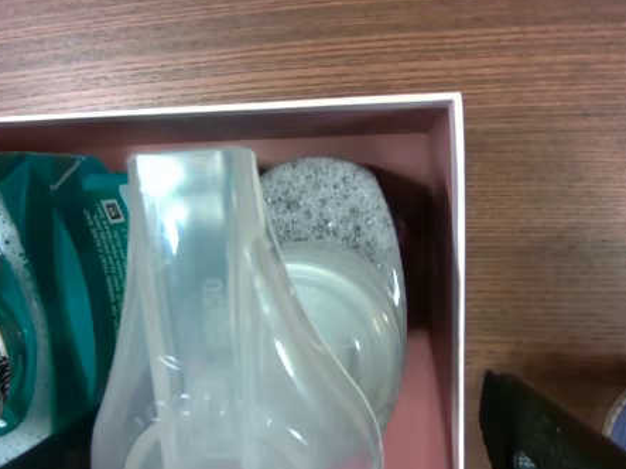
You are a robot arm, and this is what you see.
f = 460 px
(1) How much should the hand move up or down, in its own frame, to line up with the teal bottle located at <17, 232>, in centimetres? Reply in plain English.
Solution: Viewed through the wrist-mounted camera, the teal bottle located at <17, 232> is displaced vertically from the gripper's boresight by 3.3 cm up.
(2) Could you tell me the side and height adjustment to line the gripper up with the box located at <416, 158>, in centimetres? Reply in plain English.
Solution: The horizontal and vertical correction to target the box located at <416, 158> is 3.4 cm right and 1.2 cm up.
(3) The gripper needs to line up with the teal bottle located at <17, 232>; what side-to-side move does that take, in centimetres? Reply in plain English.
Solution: The lateral move that lines the hand up with the teal bottle located at <17, 232> is 6.2 cm left.
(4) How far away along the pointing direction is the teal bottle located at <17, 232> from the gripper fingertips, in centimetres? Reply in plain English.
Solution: Projected onto the approach axis, the distance from the fingertips to the teal bottle located at <17, 232> comes to 0.8 cm.
